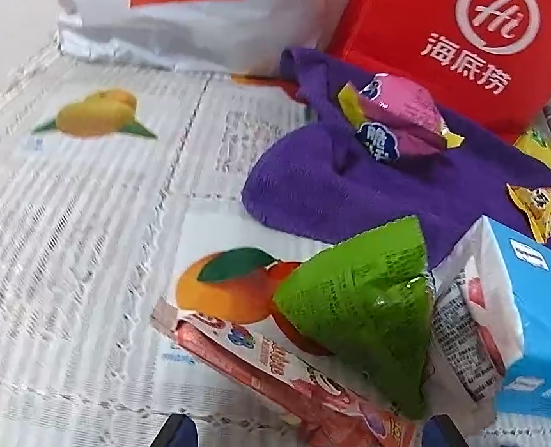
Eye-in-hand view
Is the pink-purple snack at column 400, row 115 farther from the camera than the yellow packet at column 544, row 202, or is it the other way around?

The yellow packet.

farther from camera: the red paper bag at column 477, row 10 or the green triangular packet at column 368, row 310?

The red paper bag.

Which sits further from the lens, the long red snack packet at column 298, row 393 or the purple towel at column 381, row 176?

The purple towel.

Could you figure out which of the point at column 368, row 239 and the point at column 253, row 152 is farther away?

The point at column 253, row 152.

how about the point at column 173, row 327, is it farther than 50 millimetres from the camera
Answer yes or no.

Yes.

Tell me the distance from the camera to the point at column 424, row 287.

140 millimetres.

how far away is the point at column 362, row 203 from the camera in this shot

202 millimetres.

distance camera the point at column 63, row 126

231 millimetres.

